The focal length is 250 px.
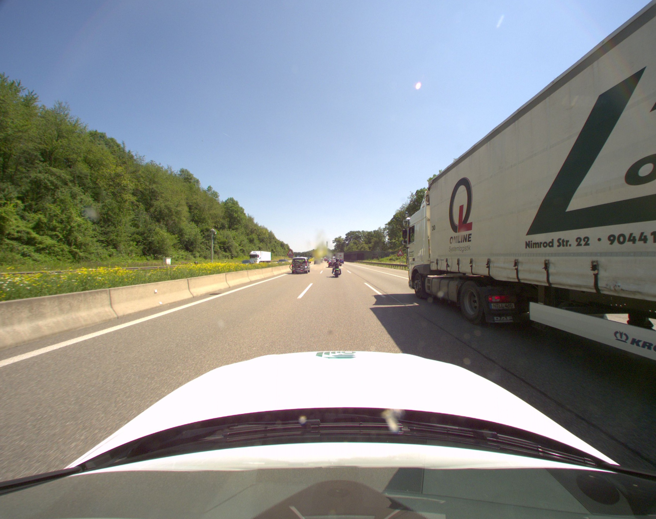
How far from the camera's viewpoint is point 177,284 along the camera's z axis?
9431 millimetres

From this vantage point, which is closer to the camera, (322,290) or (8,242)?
(322,290)

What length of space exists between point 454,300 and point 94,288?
31.8ft

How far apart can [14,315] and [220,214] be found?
75.8 metres

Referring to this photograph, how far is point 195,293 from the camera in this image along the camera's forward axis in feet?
34.0

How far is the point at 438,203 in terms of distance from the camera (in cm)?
733

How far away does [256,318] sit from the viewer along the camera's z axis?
6.58 meters

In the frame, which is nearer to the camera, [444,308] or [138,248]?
[444,308]

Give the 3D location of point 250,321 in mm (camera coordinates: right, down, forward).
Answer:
(-2060, 1578, 6167)

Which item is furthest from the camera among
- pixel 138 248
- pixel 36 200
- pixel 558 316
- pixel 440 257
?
pixel 138 248

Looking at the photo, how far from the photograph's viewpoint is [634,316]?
3068mm

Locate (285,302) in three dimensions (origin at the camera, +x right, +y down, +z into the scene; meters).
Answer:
(-1.69, 1.59, 8.88)

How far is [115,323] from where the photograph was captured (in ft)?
20.1

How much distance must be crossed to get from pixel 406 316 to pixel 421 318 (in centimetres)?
40

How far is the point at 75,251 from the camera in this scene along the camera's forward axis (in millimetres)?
29703

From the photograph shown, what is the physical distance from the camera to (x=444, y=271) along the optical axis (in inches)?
283

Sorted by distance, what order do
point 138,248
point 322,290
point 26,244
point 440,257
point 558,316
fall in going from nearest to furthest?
point 558,316, point 440,257, point 322,290, point 26,244, point 138,248

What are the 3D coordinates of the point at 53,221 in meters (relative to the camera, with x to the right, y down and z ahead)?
(-35.24, -4.53, 30.98)

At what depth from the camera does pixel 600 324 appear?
4611 mm

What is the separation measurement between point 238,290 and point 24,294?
750 cm

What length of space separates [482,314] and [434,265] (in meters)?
2.68

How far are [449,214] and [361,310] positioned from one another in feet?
12.0
